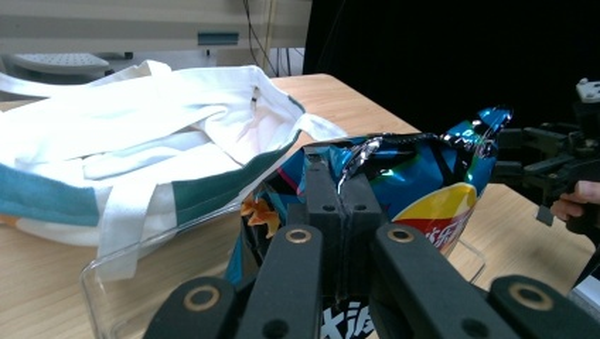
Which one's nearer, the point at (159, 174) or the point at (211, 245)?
the point at (211, 245)
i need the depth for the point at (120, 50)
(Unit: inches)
~51.4 in
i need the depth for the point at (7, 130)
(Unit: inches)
~11.2 in
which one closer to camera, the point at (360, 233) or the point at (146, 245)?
the point at (360, 233)
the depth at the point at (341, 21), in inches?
~57.0 in
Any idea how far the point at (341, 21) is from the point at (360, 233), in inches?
~61.1 in
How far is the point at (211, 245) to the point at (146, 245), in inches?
~3.9 in
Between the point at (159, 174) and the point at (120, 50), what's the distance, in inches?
~48.8 in
